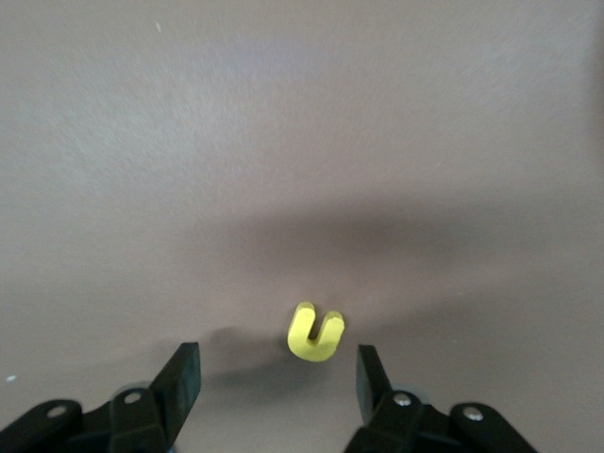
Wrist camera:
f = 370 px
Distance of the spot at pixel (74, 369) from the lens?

17.4 cm.

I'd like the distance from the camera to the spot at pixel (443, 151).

16.7 cm.

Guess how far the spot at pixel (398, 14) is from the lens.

15.9 cm.

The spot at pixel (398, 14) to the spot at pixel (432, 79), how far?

3.2 cm.

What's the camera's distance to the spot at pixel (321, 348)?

16.8 cm.

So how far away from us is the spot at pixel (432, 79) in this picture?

16.3 cm.

